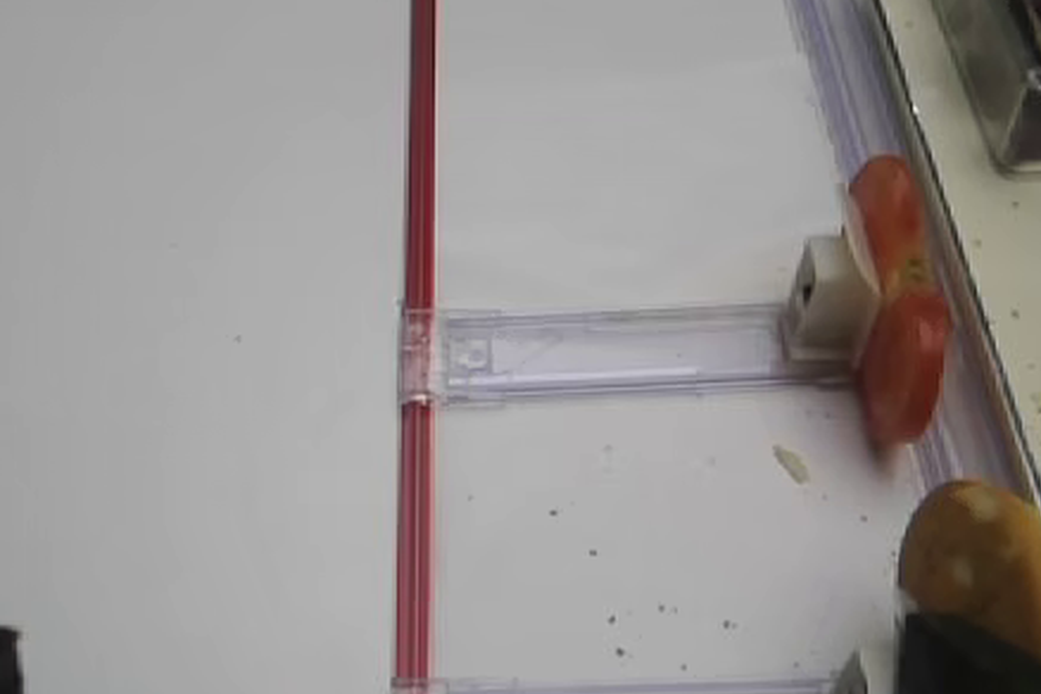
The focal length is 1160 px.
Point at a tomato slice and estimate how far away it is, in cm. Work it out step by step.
Pixel: (901, 374)
Endpoints: (889, 445), (913, 292)
Apparent size = √((913 - 889)² + (445 - 292)²) = 155 px
True size ≈ 4.5 cm
Depth = focal length · true size / apparent size = 1160 · 4.5 / 155 = 33.7 cm
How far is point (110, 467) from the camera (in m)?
0.362
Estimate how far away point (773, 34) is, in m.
0.458
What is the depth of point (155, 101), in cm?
44.8
